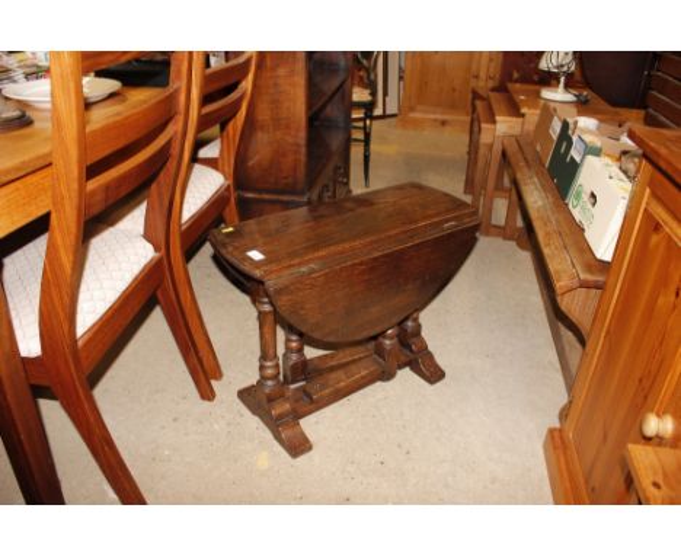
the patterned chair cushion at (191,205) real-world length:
1.2 feet
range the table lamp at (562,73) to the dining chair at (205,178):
5.4 feet
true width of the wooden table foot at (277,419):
0.3 feet
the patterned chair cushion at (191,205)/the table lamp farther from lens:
the table lamp
